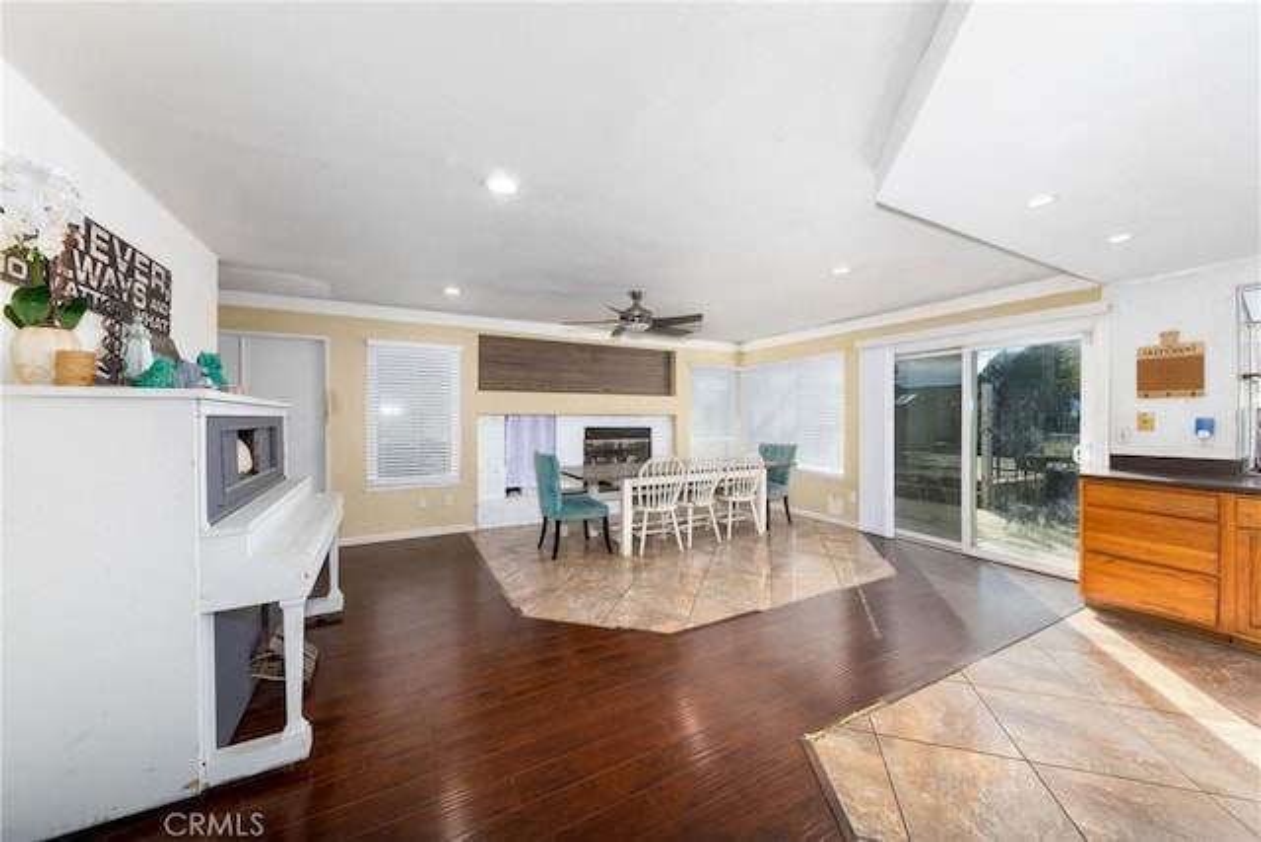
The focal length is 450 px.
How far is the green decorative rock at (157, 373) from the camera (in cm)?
163.2
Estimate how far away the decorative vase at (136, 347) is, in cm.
169.1
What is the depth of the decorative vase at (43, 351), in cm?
141.4
